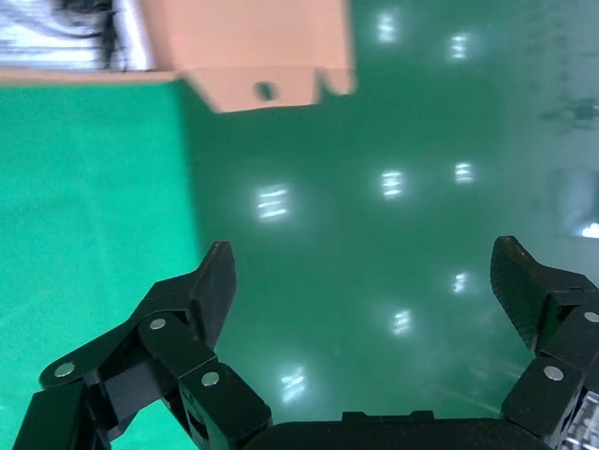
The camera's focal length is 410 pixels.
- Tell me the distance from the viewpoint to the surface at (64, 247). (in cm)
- 36.1 cm.
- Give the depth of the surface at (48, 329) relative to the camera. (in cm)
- 35.9 cm.
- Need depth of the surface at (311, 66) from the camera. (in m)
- 0.486 m.
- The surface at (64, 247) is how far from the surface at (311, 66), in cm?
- 32.1 cm.
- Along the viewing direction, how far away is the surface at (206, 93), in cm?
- 41.5 cm.
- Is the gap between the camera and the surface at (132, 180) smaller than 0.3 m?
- No.
